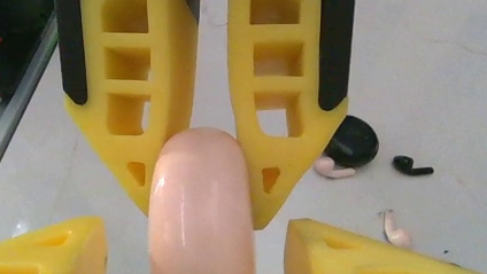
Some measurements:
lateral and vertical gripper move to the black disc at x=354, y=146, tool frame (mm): right by 131, down by 141
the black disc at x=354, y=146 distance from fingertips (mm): 304
